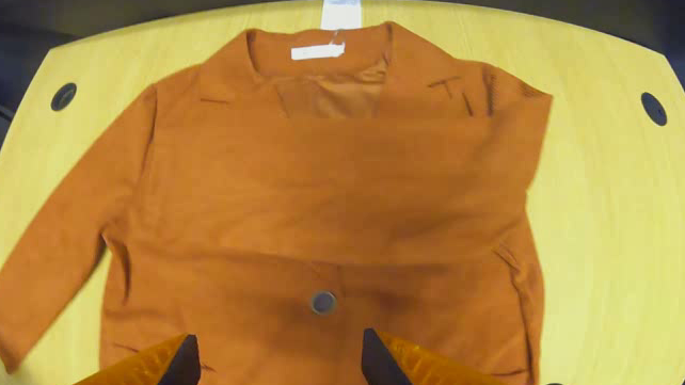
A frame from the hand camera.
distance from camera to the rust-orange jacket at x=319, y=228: 28 cm
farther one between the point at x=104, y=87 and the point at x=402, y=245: The point at x=104, y=87
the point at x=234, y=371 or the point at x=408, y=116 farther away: The point at x=408, y=116
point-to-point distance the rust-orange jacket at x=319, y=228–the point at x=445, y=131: 15 cm
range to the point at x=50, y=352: 26 cm
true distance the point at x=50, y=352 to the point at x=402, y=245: 43 cm
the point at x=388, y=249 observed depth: 27 cm
